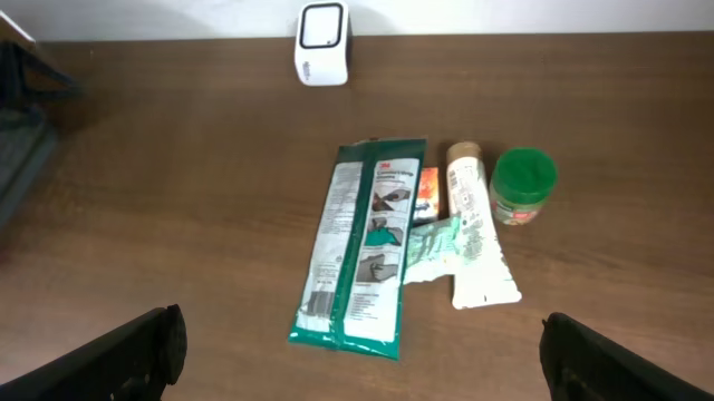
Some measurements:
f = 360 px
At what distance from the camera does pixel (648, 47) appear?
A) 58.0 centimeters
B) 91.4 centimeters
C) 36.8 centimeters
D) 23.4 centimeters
A)
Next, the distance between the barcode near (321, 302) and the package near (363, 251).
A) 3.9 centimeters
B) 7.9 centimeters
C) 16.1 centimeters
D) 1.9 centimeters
B)
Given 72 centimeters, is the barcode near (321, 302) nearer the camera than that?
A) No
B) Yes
B)
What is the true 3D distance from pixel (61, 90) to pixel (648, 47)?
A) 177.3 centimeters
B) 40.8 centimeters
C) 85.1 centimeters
C)
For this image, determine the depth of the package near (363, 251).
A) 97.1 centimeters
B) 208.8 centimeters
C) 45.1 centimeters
C)
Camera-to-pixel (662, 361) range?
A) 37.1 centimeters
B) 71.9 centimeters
A)
